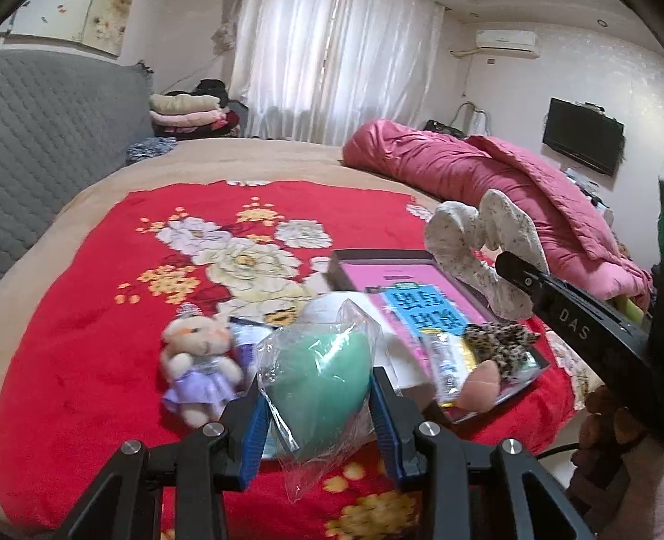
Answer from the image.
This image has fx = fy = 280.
**Tell me the distance between the camera and pixel <99, 222>.
a. 0.959 m b. 0.469 m c. 1.959 m d. 4.003 m**
b

**Can you tell if pixel <483, 275> is more than 0.4 m away from the camera?
a. No b. Yes**
a

**Could you figure out which of pixel <83, 347> and pixel <176, 210> is farther away?
a. pixel <83, 347> b. pixel <176, 210>**
b

**For this image, determine the depth of pixel <465, 466>.
a. 0.034 m b. 0.054 m**
b

**What depth does the camera see pixel <458, 189> at?
a. 1.914 m b. 0.501 m c. 0.256 m d. 0.979 m**
d

**Tell me the distance between the camera and pixel <202, 184>.
a. 0.365 m b. 0.734 m**
b

**How far from pixel <483, 275> is pixel <458, 189>?
a. 0.912 m b. 0.447 m c. 0.107 m d. 0.219 m**
a

